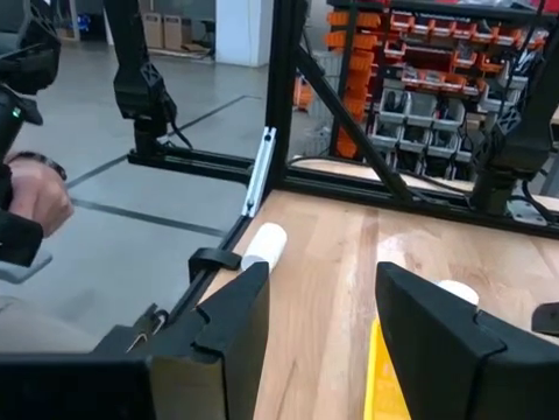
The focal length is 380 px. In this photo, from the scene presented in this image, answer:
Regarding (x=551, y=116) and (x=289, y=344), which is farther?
(x=551, y=116)

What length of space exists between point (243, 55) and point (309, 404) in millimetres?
5953

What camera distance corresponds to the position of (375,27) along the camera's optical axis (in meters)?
2.205

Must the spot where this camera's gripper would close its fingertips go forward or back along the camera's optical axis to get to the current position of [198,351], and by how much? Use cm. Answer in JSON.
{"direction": "back", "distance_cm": 5.1}

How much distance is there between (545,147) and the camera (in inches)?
20.43

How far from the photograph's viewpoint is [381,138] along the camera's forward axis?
212.4 cm

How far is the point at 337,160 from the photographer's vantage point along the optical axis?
79.2cm

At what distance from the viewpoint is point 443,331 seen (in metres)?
0.067

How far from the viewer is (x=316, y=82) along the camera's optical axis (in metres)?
0.566

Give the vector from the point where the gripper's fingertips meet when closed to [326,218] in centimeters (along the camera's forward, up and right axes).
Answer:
(47.3, 0.5, 6.1)

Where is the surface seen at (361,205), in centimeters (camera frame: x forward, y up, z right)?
(63.2, 0.7, 13.8)

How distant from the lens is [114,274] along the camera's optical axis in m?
1.706

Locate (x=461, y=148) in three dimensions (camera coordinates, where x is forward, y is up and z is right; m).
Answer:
(2.060, 0.337, 1.005)

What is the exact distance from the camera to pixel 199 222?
2.155m

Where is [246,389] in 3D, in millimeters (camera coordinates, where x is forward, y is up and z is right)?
(76, -36, -7)

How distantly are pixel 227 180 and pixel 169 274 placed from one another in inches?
46.11

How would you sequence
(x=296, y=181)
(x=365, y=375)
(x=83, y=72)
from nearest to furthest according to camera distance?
(x=365, y=375)
(x=296, y=181)
(x=83, y=72)

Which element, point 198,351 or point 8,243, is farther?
point 8,243

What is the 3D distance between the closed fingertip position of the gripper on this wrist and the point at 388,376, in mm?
265

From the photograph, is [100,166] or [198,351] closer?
[198,351]

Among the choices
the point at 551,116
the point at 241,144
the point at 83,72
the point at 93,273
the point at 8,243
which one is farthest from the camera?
the point at 83,72

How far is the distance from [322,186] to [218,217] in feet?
5.375

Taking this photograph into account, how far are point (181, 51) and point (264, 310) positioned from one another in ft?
21.331

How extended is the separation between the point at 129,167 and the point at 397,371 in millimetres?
2923

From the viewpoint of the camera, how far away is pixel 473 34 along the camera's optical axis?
6.001ft

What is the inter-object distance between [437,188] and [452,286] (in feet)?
1.311

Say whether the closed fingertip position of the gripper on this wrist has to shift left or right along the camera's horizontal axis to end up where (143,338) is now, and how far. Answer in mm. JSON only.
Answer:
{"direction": "left", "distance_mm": 118}
